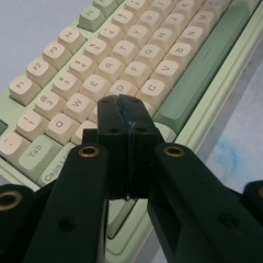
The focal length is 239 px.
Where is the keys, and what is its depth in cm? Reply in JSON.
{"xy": [114, 66], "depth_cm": 17.0}
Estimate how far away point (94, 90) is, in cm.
16.3
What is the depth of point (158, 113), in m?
0.146
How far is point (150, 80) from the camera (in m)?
0.157
